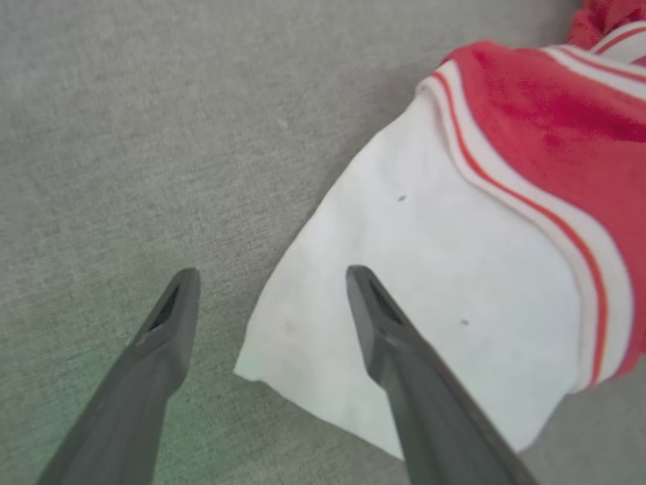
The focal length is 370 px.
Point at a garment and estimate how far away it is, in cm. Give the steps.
Location: (542, 208)
Endpoints: (470, 45), (537, 432)
Size in pixels = sqrt((537 - 470)^2 + (432 - 45)^2) = 393 px
True size: about 14.9 cm
Depth = focal length * true size / size in pixels = 370 * 14.9 / 393 = 14.0 cm
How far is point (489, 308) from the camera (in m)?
0.132
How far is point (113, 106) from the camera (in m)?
0.145
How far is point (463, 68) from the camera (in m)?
0.149
